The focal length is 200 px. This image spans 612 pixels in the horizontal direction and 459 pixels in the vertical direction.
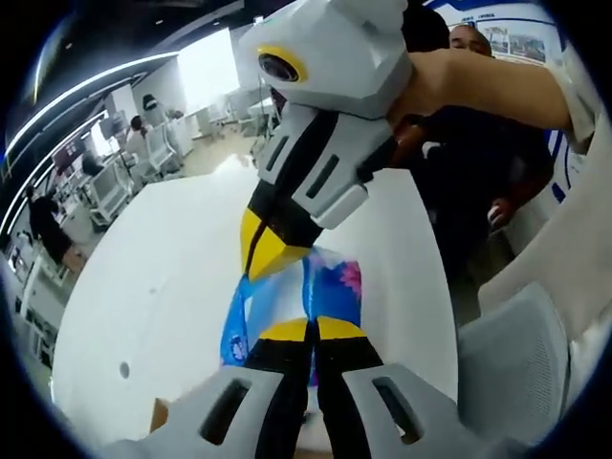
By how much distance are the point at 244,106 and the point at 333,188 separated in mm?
3853

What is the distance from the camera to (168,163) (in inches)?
92.74

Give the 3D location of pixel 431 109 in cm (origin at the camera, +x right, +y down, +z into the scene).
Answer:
(7.4, -7.4, 9.4)

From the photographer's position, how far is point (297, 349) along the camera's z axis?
7.3 cm

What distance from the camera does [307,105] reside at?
113mm

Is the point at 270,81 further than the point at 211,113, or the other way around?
the point at 211,113

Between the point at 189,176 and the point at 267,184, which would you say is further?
the point at 189,176

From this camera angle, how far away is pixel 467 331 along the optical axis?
218mm

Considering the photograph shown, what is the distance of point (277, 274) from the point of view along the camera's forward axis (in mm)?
139

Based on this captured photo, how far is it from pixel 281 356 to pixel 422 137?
990mm

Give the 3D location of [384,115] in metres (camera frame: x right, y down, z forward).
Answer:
(0.035, -0.055, 0.083)

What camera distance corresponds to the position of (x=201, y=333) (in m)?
0.276

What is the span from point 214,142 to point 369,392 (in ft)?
14.547

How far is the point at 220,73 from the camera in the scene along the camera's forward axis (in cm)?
320.2

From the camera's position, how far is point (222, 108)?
3.534 meters

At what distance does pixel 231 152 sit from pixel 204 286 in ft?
10.279

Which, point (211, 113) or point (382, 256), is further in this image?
point (211, 113)

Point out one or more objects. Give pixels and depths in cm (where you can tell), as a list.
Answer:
- pale fabric chair [512,355]
- white table [163,287]: 34.5 cm
- blue pouch [335,287]: 13.1 cm
